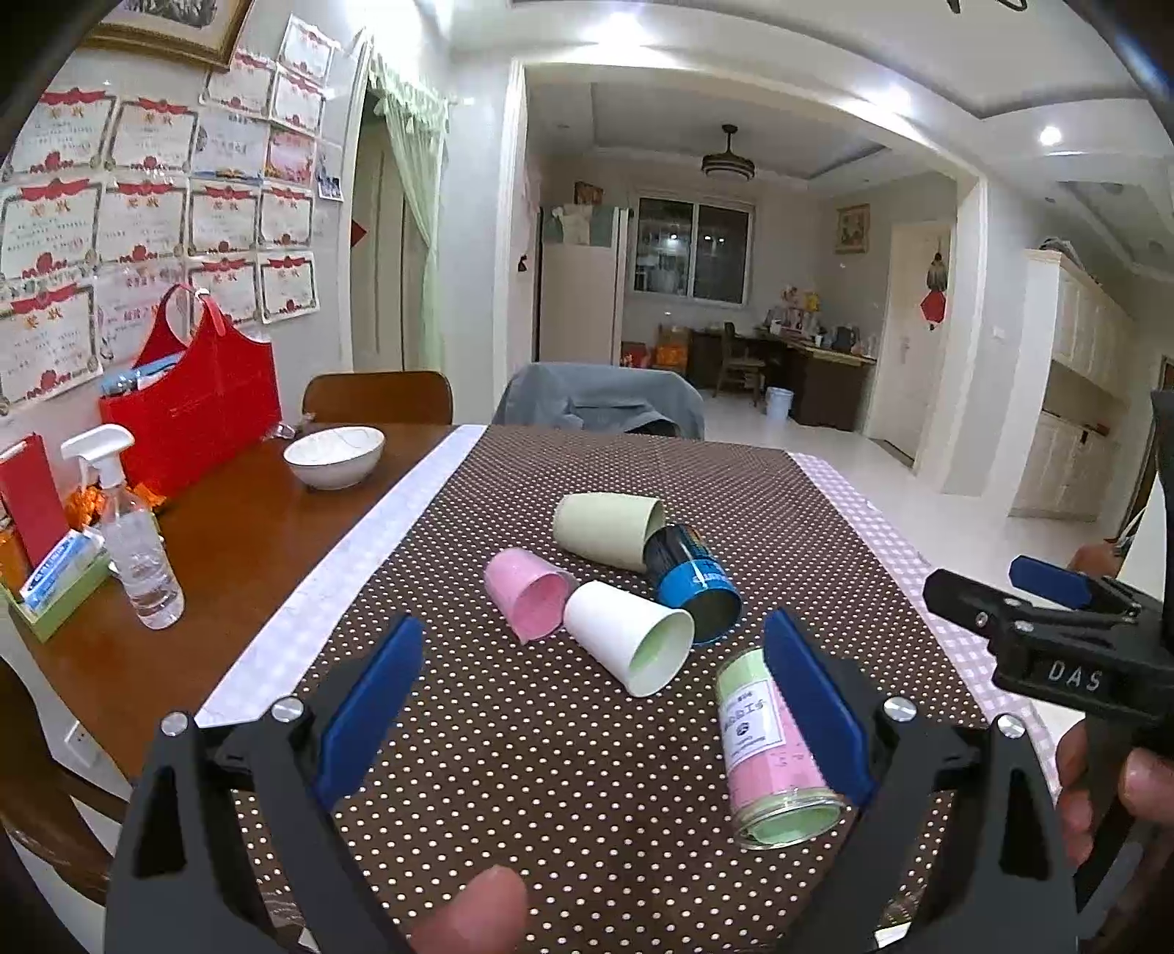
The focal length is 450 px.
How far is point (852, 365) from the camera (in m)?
3.48
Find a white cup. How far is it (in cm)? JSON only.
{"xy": [629, 641], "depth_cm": 30.0}
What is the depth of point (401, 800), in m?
0.22
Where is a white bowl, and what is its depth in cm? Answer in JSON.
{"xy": [323, 452], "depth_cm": 65.6}
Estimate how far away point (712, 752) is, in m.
0.27
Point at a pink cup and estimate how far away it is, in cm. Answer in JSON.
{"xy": [527, 588], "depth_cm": 36.2}
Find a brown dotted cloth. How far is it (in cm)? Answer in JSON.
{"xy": [519, 756], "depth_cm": 26.6}
